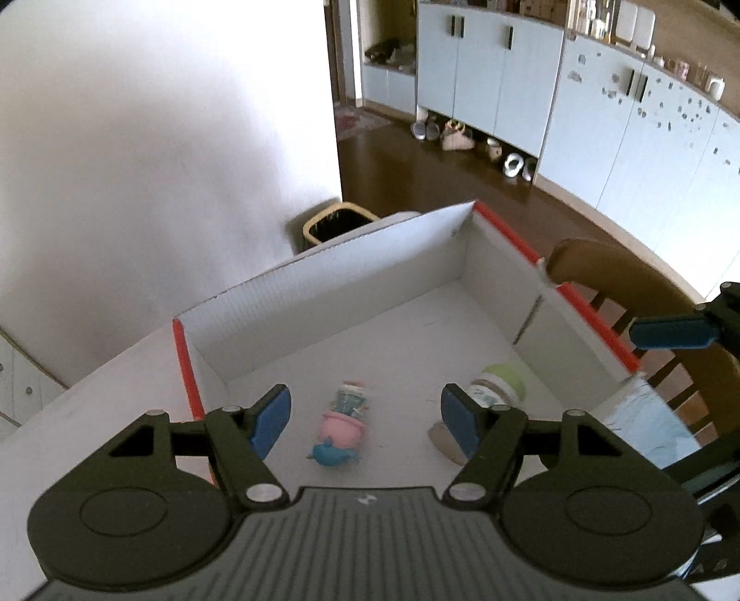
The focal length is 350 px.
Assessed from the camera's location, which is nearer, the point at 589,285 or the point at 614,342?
the point at 614,342

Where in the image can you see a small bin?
[338, 227]

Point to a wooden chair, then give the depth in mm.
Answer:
[648, 296], 360 mm

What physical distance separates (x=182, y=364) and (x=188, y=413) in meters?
0.12

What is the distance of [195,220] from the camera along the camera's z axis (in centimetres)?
94.6

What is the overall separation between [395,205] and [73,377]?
165.9 centimetres

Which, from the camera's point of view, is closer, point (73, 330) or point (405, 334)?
point (405, 334)

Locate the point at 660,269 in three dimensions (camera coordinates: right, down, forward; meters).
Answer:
(1.583, -0.207, 1.349)

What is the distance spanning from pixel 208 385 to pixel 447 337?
0.23 m

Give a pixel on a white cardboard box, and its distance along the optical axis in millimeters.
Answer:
(352,282), 300 millimeters

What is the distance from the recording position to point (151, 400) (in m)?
0.30

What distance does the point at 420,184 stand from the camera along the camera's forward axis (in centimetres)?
182.8

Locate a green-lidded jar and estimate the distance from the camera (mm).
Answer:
(497,386), 255 mm

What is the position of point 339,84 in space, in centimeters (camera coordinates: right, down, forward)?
(-22.2, -188.1, 246.7)

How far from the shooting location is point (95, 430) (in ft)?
0.91

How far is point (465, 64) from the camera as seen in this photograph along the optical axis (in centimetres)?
162.9

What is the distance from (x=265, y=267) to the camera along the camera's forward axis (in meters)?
1.27

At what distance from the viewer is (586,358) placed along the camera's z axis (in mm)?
235

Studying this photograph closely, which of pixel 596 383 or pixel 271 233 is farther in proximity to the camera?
pixel 271 233

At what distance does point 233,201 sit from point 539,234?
1399mm

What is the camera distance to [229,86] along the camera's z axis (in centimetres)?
73.8
